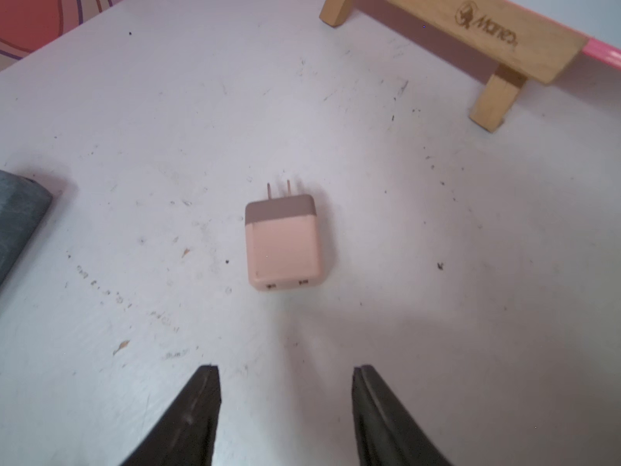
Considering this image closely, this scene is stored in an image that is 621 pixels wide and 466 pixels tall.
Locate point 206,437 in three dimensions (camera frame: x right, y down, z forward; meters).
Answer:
(-0.030, 0.055, 0.074)

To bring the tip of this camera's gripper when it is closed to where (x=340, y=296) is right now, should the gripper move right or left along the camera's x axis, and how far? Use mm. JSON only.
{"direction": "right", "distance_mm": 23}

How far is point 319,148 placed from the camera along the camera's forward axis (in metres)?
0.19

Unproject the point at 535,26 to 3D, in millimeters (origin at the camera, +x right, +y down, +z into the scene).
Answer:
(110, -95, 137)

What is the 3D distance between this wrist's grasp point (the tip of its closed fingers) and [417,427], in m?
0.04

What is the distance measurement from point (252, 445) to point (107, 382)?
0.293 feet

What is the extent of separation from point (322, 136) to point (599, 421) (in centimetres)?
20.0

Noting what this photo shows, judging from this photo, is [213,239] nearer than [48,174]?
Yes

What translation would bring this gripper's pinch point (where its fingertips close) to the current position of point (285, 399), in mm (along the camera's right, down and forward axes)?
(-7, 30, 40)

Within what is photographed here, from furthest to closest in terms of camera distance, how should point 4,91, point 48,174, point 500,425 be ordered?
point 4,91, point 48,174, point 500,425

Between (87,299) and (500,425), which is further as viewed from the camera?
(87,299)

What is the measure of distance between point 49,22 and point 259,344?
426mm

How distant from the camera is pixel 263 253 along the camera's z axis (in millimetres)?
140

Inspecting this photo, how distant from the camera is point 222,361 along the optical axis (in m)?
0.14

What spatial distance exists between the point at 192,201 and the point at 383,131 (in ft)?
0.47

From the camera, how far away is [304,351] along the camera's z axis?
0.14 metres

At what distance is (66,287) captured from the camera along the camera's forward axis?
160mm

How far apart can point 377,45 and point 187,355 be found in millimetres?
259

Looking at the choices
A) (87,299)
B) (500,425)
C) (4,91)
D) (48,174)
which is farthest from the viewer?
(4,91)

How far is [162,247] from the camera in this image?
0.17m

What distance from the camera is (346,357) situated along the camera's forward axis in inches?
5.52

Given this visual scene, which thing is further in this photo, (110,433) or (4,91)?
(4,91)

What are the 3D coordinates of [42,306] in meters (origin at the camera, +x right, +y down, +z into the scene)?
(-0.173, 0.044, 0.156)

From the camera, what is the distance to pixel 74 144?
204 millimetres

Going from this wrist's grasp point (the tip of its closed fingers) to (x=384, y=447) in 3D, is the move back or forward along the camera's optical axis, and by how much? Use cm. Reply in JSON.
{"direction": "back", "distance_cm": 3.1}

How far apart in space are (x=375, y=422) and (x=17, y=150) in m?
0.32

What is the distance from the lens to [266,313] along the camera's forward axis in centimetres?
14.9
